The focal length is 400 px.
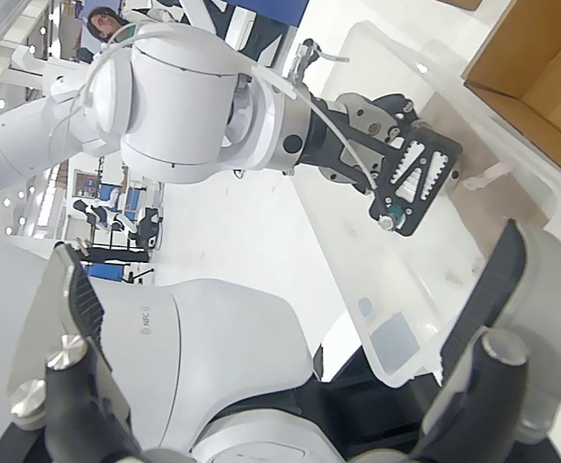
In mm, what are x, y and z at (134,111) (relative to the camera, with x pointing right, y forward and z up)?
(-99, 269, 85)

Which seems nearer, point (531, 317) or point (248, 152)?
point (531, 317)

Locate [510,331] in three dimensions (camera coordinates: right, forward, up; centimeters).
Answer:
(4.6, 7.9, -1.9)

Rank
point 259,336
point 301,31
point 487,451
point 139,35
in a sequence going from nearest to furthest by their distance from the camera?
point 487,451
point 139,35
point 259,336
point 301,31

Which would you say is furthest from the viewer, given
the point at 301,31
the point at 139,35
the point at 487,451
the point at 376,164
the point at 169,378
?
the point at 301,31

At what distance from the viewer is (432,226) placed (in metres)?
0.41

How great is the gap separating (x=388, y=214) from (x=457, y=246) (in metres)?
0.15

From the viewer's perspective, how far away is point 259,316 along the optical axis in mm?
556

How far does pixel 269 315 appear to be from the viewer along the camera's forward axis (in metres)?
0.57

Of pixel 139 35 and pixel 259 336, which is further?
pixel 259 336

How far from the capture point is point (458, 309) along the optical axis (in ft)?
1.22

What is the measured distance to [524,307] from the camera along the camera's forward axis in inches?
3.21

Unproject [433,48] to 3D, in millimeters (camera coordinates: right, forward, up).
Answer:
(171, 428, 201)

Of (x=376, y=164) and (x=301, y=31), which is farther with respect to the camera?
(x=301, y=31)

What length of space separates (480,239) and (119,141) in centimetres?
31.7

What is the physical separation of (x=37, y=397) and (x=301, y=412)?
0.51m

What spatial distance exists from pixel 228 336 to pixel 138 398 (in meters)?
0.13

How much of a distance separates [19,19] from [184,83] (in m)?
6.41

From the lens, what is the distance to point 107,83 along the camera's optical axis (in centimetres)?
25.6

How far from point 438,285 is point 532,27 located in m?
0.23

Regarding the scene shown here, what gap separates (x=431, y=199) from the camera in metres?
0.26

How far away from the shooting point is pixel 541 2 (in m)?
0.27

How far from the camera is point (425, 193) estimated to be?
259 millimetres
